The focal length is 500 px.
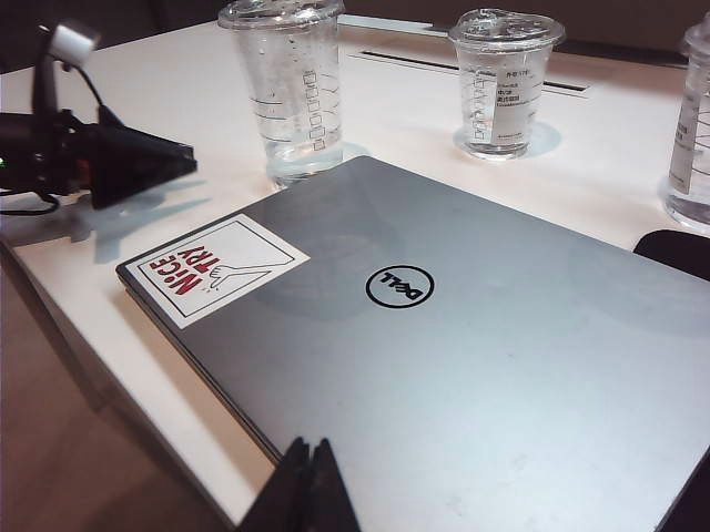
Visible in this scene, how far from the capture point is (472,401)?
0.734 ft

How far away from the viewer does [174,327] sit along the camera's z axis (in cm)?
28.3

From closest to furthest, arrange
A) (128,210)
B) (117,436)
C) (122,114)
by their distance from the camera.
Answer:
1. (128,210)
2. (122,114)
3. (117,436)

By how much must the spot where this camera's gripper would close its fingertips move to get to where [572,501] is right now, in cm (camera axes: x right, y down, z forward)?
(8.6, 5.0, 8.9)

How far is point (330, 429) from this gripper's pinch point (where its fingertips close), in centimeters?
12.8

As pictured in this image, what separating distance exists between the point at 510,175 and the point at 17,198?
0.455m

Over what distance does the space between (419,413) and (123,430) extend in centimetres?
109.1

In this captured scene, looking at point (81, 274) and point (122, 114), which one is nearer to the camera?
point (81, 274)

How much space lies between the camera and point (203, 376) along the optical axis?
10.11 inches

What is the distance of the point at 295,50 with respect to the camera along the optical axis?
36.6cm

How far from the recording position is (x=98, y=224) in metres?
0.425

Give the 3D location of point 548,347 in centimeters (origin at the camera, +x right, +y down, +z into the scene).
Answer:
(9.1, 4.0, 24.5)

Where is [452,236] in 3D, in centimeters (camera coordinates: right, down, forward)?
(5.9, -1.8, 32.9)

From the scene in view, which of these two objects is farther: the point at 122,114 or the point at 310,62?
the point at 122,114

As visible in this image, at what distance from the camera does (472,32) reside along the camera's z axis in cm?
41.5

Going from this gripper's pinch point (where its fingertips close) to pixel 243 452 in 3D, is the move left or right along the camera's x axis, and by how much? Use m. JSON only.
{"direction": "left", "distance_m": 0.046}

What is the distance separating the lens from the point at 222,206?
0.433 metres

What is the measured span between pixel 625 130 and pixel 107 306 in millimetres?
478

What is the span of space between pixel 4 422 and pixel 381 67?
1153 mm

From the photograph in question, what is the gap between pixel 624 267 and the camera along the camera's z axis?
0.945ft

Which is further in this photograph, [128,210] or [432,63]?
[432,63]

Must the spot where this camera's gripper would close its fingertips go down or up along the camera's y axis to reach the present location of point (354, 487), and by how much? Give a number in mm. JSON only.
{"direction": "down", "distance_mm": 50}

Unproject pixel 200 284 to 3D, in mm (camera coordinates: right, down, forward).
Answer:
(-100, 12, 313)

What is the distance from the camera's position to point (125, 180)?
40.1cm

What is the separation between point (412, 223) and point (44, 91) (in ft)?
0.889

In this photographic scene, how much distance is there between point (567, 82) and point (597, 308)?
1.454 feet

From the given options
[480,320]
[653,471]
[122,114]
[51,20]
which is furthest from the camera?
[122,114]
